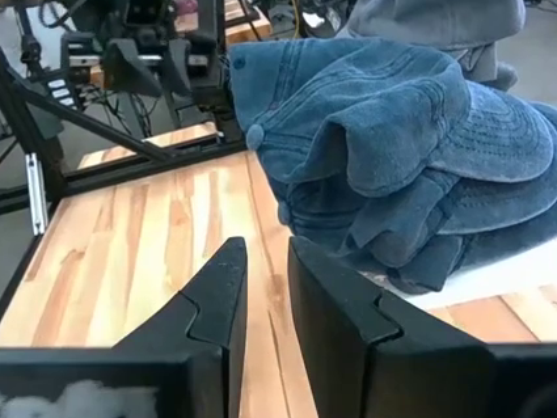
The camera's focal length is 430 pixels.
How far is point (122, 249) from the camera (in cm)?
66.4
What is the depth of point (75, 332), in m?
0.54
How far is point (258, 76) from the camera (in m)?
0.31
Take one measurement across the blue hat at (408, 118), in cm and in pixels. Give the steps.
Actual size ≈ 20.8 cm
Edges: (237, 118), (541, 118)
Size in the image = 541 − 237 = 304 px
